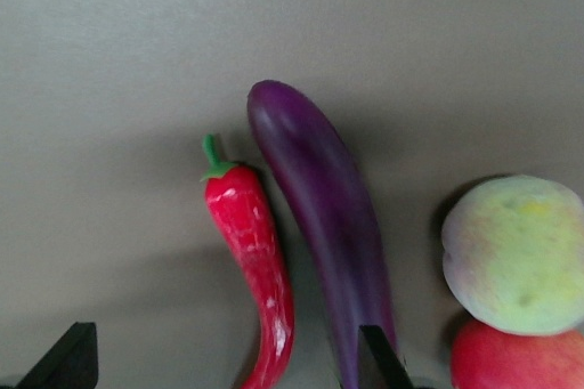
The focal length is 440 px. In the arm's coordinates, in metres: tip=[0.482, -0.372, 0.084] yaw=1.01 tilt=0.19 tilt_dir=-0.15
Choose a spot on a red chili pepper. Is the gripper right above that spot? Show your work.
Red chili pepper: at (236, 201)
Spot straight below the gripper: (226, 246)
Offset right in the picture ≈ 0.006 m
Offset up in the picture ≈ 0.026 m
Picture right, in the arm's axes = (cos(yaw), sin(yaw)) = (cos(1.01), sin(1.01)) = (0.532, 0.847)
Picture up, in the arm's axes = (-sin(yaw), cos(yaw)) = (-0.847, 0.532)
Move = offset right × picture right + offset up × picture up = 0.006 × (0.532, 0.847) + 0.026 × (-0.847, 0.532) = (-0.019, 0.019) m
New position = tip + move = (0.482, -0.372) + (-0.019, 0.019) = (0.463, -0.353) m
Length of the move = √((-0.019)² + 0.019²) = 0.027 m
Lined up (within 0.02 m)? 0.027 ≥ 0.02, so no
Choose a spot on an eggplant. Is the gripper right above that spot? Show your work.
Eggplant: at (315, 172)
Spot straight below the gripper: (226, 246)
Offset right in the picture ≈ 0.044 m
Offset up in the picture ≈ 0.044 m
Picture right, in the arm's axes = (cos(yaw), sin(yaw)) = (cos(1.01), sin(1.01)) = (0.532, 0.847)
Picture up, in the arm's axes = (-sin(yaw), cos(yaw)) = (-0.847, 0.532)
Move = offset right × picture right + offset up × picture up = 0.044 × (0.532, 0.847) + 0.044 × (-0.847, 0.532) = (-0.014, 0.061) m
New position = tip + move = (0.482, -0.372) + (-0.014, 0.061) = (0.468, -0.311) m
Length of the move = √((-0.014)² + 0.061²) = 0.063 m
Lined up (within 0.02 m)? 0.063 ≥ 0.02, so no
